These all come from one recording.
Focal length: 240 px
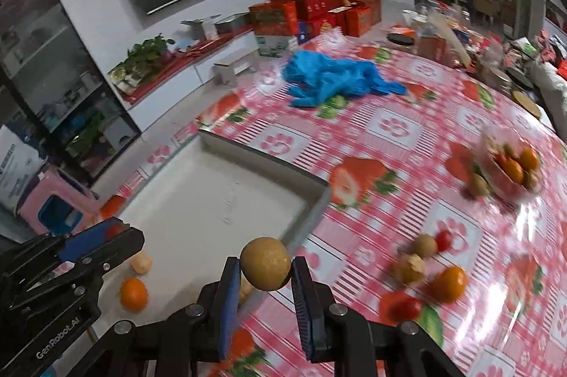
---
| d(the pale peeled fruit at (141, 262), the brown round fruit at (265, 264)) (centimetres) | 19.6 |
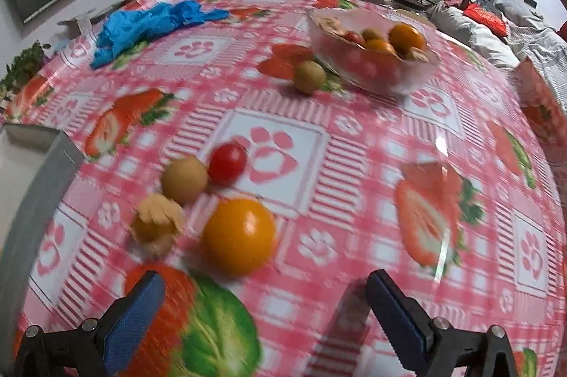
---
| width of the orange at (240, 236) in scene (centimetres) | 3.2 |
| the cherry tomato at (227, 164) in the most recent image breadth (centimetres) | 2.1 |
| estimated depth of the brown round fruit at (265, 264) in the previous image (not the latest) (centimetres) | 10.9 |
